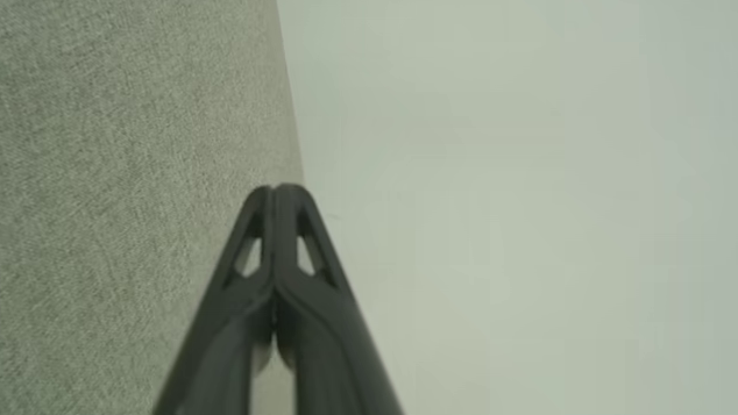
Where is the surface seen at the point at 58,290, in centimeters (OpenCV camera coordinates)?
(-8.8, 2.4, 15.1)

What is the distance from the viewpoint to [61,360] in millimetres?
151

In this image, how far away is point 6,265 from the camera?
5.16 inches

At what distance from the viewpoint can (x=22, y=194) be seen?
136 mm

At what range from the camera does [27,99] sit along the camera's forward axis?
135 millimetres

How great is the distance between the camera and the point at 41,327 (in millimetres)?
144

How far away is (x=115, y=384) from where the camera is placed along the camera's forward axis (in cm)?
17.8

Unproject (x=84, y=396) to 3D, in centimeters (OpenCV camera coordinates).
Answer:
(-8.5, 5.8, 16.2)

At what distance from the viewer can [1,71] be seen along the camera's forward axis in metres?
0.13

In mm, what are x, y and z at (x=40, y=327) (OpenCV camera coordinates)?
(-89, 34, 144)

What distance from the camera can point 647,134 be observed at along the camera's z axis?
475 mm

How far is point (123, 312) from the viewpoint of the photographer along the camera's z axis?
18.3 centimetres
